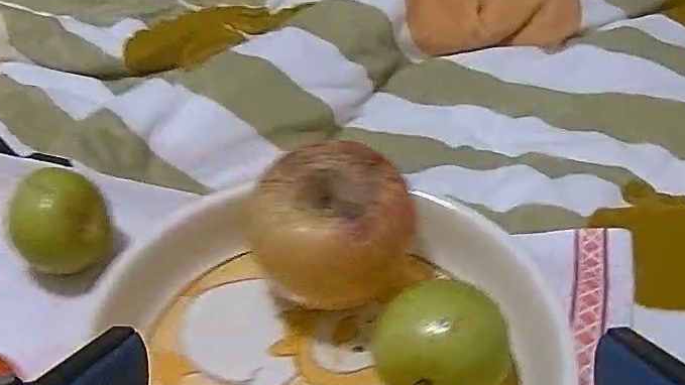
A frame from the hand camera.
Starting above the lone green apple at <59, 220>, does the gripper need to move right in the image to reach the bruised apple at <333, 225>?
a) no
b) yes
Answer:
b
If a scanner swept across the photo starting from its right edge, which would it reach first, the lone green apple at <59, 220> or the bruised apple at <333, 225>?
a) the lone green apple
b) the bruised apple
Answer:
b
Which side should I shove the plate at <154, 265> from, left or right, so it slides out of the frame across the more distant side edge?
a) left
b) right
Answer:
a
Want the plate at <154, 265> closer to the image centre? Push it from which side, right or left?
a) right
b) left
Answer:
b
